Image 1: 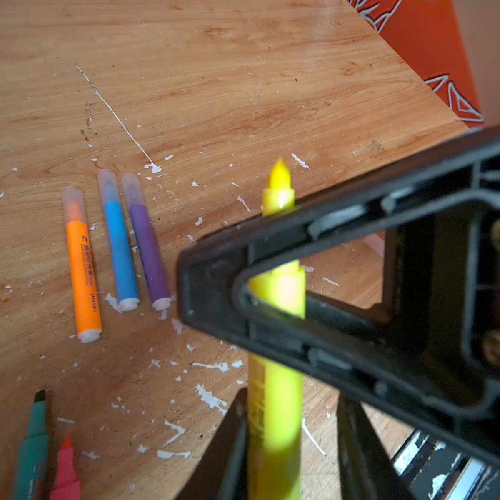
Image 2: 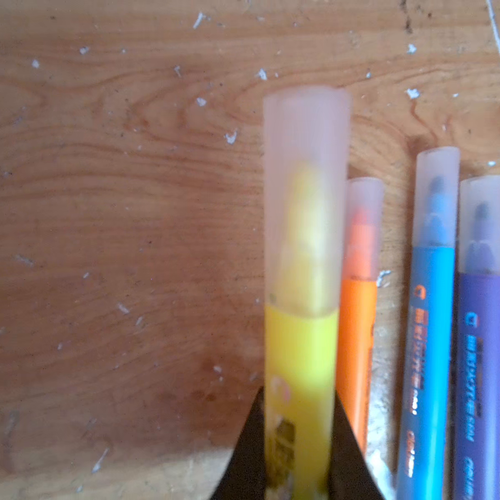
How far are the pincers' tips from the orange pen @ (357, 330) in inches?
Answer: 1.3 inches
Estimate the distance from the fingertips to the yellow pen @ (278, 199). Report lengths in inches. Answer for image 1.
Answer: 2.6 inches
